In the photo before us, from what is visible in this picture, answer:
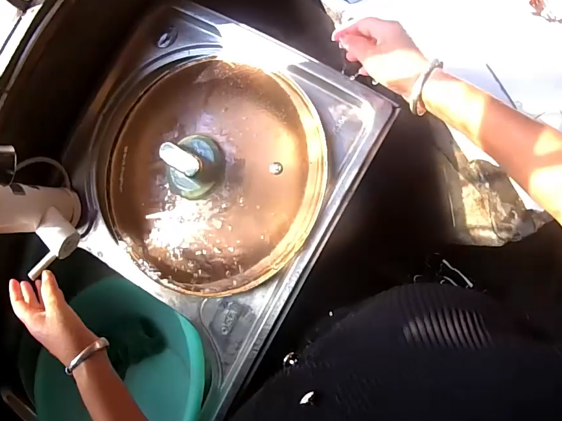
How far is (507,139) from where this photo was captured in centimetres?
29.9

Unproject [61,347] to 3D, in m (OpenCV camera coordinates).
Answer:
(-0.223, 0.129, 0.334)

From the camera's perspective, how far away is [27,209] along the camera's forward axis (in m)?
0.420

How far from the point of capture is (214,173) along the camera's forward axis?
0.477 m

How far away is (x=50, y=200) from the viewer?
44.3 centimetres

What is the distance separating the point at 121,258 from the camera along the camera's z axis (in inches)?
21.07

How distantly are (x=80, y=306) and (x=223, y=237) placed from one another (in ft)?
1.305

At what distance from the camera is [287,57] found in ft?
1.710

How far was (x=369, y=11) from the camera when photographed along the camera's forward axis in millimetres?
542

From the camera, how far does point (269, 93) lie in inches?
20.24

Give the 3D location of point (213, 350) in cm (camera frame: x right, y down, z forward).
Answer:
(-9.8, 18.9, 52.0)

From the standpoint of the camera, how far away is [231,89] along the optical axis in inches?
20.34

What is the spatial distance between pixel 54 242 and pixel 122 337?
11.74 inches

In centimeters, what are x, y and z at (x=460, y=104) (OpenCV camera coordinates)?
(15.4, -9.5, 31.6)
